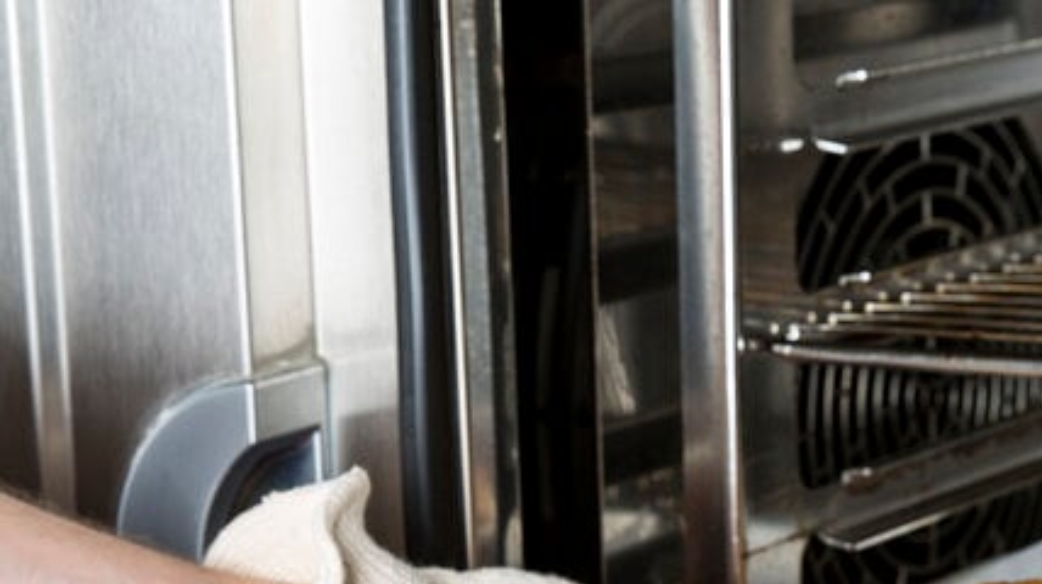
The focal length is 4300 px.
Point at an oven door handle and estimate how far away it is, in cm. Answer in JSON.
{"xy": [222, 456], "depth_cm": 147.2}
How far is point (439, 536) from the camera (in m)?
1.478
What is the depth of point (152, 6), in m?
1.450
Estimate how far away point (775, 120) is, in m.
1.537
